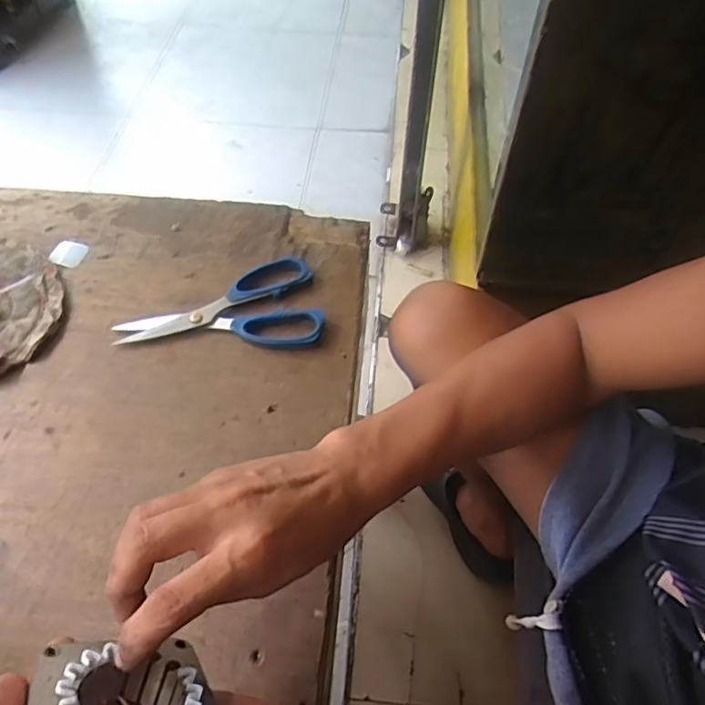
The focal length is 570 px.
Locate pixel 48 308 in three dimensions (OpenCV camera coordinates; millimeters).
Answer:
(-267, -39, 498)

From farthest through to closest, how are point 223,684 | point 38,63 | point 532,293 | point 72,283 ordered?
point 38,63 → point 532,293 → point 72,283 → point 223,684

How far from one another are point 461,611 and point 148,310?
61.8cm

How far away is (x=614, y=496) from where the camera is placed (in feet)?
1.610

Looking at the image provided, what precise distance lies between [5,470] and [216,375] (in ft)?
0.547

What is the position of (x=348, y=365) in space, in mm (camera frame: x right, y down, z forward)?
(-3, 11, 475)

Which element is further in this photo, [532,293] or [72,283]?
[532,293]

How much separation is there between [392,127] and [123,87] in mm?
944

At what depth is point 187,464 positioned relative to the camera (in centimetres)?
42.9

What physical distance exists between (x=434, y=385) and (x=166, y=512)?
0.656 ft

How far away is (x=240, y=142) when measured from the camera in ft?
5.695

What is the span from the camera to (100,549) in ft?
1.283

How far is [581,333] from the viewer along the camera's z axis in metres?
0.414

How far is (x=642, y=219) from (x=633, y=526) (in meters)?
0.333

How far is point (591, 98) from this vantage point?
1.670ft

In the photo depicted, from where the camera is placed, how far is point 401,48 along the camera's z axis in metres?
1.737

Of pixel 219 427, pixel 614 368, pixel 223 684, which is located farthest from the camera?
pixel 219 427

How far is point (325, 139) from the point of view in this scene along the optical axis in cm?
175.2

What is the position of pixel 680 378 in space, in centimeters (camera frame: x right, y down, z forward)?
(21.8, 1.7, 37.6)

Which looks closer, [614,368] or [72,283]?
[614,368]

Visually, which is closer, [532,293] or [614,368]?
[614,368]

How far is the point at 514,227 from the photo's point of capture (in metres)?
0.644

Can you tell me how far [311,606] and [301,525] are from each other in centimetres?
10.3
